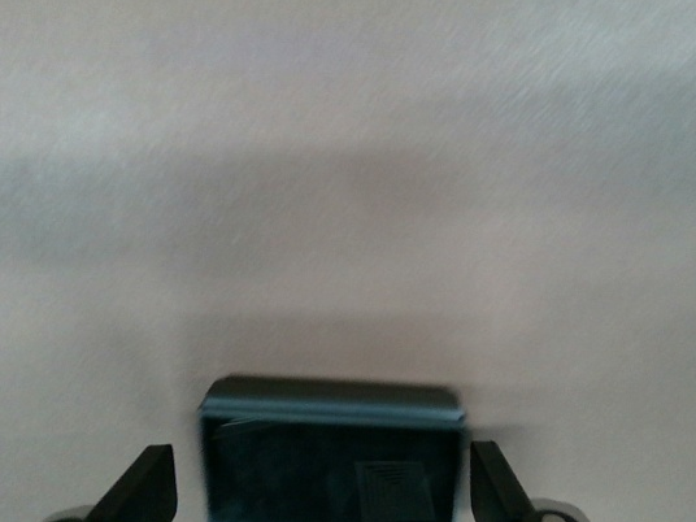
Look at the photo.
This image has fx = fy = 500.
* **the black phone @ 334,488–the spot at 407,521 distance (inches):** 1
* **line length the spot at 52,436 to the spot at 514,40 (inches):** 7
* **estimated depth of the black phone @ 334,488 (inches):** 5
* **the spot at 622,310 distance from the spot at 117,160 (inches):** 6
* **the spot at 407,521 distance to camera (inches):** 5
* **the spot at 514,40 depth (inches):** 5
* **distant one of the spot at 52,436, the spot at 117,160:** spot at 52,436
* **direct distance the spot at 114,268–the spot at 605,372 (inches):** 6
